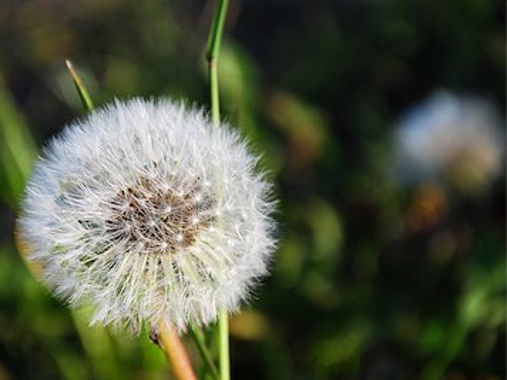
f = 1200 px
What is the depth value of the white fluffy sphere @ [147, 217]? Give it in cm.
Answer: Approx. 21.1 cm.
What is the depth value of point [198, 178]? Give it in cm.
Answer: Approx. 21.4 cm.
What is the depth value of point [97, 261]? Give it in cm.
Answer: Approx. 21.0 cm.
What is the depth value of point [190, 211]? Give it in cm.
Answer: Approx. 21.2 cm.
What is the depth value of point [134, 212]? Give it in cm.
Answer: Approx. 21.2 cm.
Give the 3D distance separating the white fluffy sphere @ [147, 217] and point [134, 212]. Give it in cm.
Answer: Approx. 0.3 cm.
